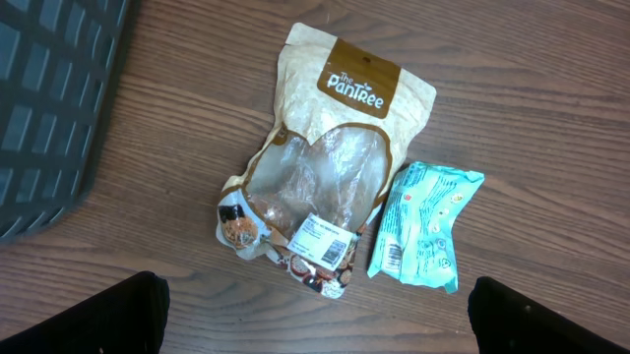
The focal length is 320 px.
Would taping a card over the left half of the image leave the teal packet located at (x=434, y=190) mostly uncovered?
A: no B: yes
B
Loading items starting from the right side of the image, is the beige snack pouch loaded after or before the teal packet located at (x=434, y=190)?
A: before B: after
B
